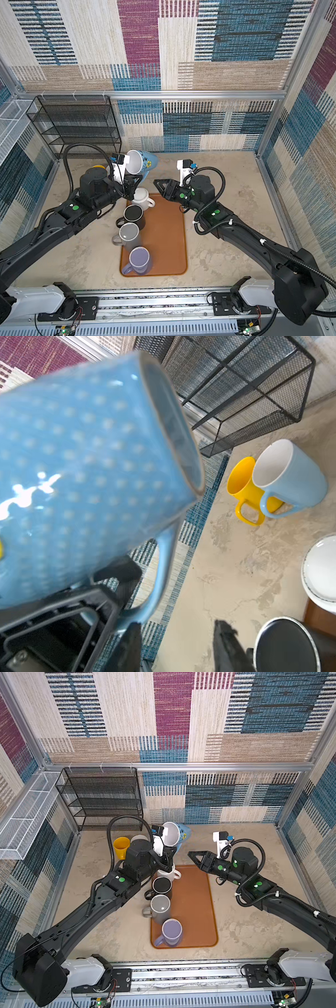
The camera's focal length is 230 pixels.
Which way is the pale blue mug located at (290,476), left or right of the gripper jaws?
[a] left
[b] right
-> b
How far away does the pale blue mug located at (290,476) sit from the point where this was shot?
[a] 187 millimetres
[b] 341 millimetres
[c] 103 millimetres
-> b
